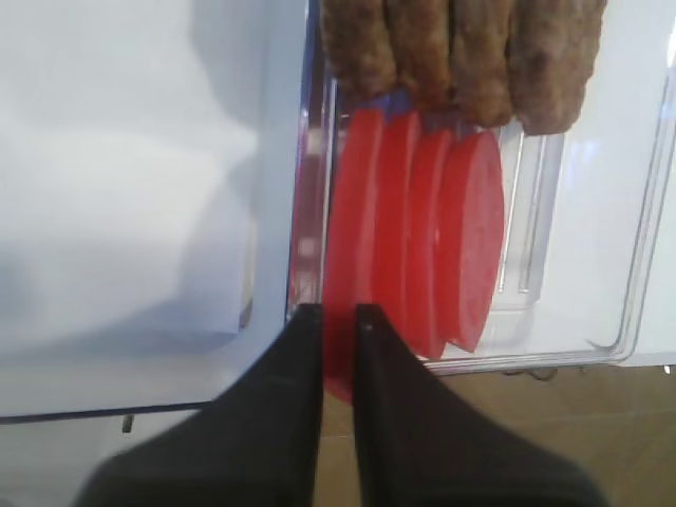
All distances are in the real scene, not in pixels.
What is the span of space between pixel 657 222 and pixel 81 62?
266 millimetres

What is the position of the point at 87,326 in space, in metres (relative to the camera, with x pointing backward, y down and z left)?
(-0.181, 0.031, 0.088)

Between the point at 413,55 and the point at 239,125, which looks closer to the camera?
the point at 413,55

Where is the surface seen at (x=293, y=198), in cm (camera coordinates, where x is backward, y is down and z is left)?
(-19.4, -1.5, 1.8)

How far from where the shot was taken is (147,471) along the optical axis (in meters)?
0.053

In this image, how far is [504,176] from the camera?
8.91 inches

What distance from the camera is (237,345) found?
0.200 m

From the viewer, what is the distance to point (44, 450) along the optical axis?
7.10 inches

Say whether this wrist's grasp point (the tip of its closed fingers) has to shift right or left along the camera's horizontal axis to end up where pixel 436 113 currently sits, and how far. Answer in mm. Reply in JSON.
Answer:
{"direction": "right", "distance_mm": 32}

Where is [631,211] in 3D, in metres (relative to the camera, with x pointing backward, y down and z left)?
(-0.256, -0.013, -0.143)

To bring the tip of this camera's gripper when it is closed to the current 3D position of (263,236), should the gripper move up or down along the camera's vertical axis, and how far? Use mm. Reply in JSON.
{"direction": "up", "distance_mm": 26}

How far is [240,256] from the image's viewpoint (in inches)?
7.60

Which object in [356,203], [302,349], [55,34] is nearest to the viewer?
[302,349]

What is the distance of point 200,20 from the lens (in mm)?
170

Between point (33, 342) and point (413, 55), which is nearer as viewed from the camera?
point (413, 55)

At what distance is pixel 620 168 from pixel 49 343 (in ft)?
0.831

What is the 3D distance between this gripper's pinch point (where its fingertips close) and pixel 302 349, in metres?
0.030

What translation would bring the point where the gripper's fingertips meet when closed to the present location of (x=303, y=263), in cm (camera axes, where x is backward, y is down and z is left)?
(-7.1, -1.5, 1.3)

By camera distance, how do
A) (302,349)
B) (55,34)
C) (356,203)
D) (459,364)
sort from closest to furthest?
(302,349)
(356,203)
(55,34)
(459,364)

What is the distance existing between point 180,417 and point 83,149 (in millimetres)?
102

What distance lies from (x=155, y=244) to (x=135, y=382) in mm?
52

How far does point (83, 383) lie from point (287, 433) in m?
0.148

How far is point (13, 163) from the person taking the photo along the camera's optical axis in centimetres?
16.3

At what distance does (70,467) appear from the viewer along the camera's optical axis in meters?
0.185

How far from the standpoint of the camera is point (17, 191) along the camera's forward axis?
0.165m

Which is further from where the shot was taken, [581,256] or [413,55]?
[581,256]
